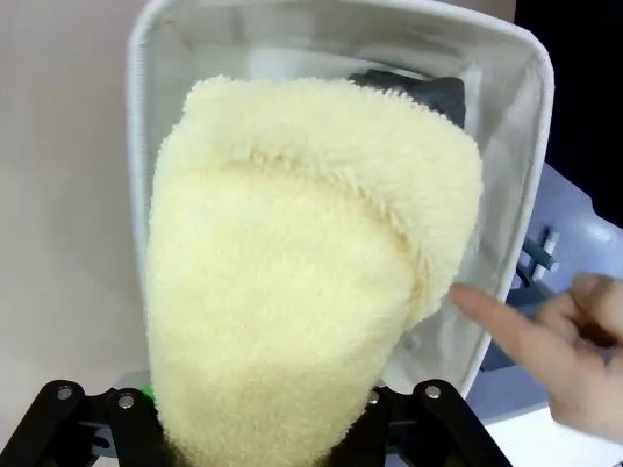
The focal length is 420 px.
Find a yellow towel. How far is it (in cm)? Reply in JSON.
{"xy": [302, 293], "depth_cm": 7.9}
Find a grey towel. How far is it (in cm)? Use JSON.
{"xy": [421, 92], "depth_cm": 22.0}
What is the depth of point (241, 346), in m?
0.084
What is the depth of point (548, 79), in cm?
18.2
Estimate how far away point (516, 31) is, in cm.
16.8
